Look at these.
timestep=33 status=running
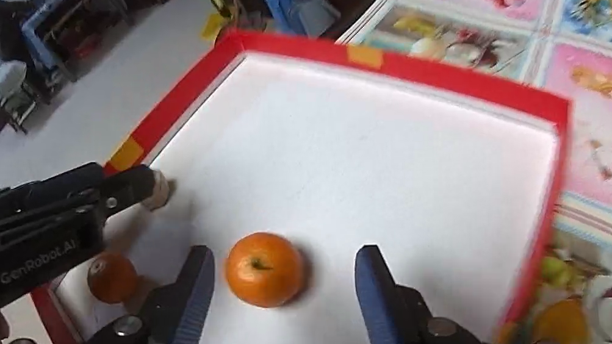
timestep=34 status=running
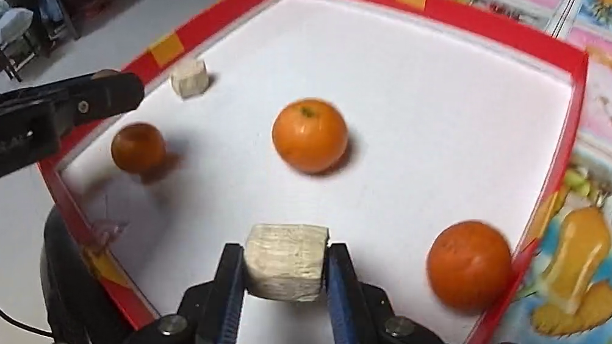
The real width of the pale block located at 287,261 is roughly 24 millimetres.
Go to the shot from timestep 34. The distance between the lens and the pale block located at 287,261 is 111 millimetres.
